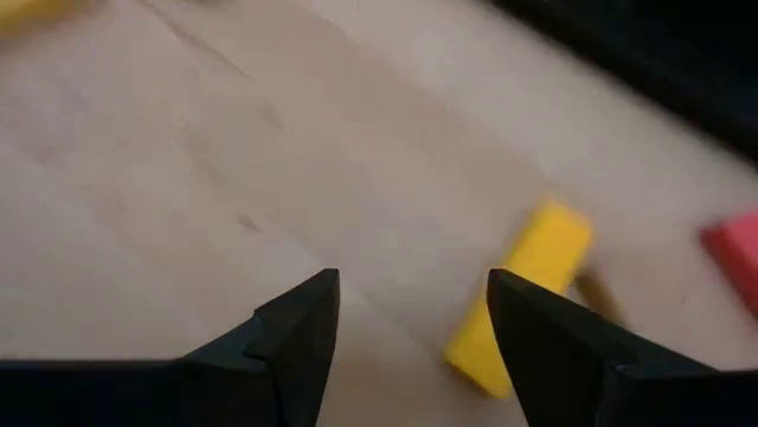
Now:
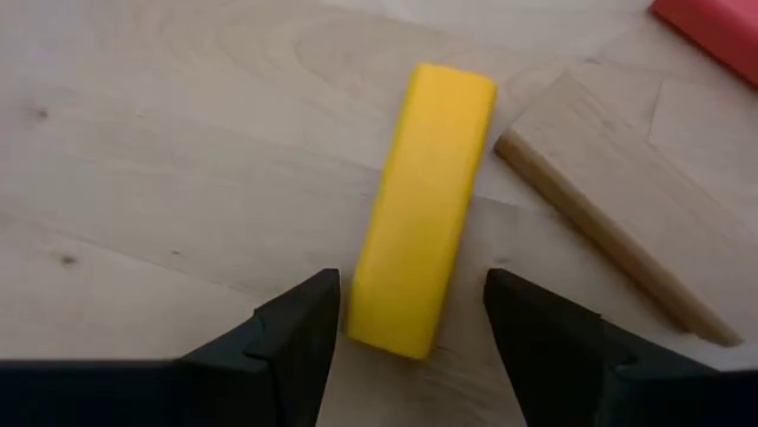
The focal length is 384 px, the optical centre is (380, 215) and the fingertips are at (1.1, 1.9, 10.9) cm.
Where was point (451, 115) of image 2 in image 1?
[565, 245]
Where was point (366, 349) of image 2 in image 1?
[452, 376]
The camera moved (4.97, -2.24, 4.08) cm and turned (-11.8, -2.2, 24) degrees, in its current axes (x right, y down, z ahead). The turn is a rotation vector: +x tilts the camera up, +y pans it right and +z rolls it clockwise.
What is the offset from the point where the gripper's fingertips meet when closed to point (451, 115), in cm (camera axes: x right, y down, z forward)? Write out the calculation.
In image 1: (565, 245)
Lens distortion: small
Without the rotation = (565, 245) rotated by (11.8, 2.2, -24) degrees = (568, 83)
Shift in x = 568 - 451 = 117 px
Pixels from centre = 568 - 380 = 188 px
Depth = (focal length × move right - pixels from centre × move ahead) / shift = (384 × 4.97 - 188 × 4.08) / 117 = (1908.48 - 767.04) / 117 = 1141.44 / 117 = 9.8 cm
Right of the camera = (x - centre x) × depth / focal length = (451 - 380) × 9.8 / 384 = 1.8 cm
Down from the camera = (y - centre y) × depth / focal length = (115 - 215) × 9.8 / 384 = -2.6 cm
From the fingertips = (right, down, depth) - fingertips = (1.8, -2.6, 9.8) - (1.1, 1.9, 10.9) = (0.7, -4.5, -1.1) cm
Between the fingers? no
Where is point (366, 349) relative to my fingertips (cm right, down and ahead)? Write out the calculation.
In image 1: (452, 376)
Lens distortion: small
Without the rotation = (452, 376) rotated by (11.8, 2.2, -24) degrees = (504, 249)
Shift in x = 504 - 366 = 138 px
Pixels from centre = 504 - 380 = 124 px
Depth = (focal length × move right - pixels from centre × move ahead) / shift = (384 × 4.97 - 124 × 4.08) / 138 = (1908.48 - 505.92) / 138 = 1402.56 / 138 = 10.2 cm
Right of the camera = (x - centre x) × depth / focal length = (366 - 380) × 10.2 / 384 = -0.4 cm
Down from the camera = (y - centre y) × depth / focal length = (349 - 215) × 10.2 / 384 = 3.6 cm
From the fingertips = (right, down, depth) - fingertips = (-0.4, 3.6, 10.2) - (1.1, 1.9, 10.9) = (-1.5, 1.7, -0.7) cm
Between the fingers? maybe
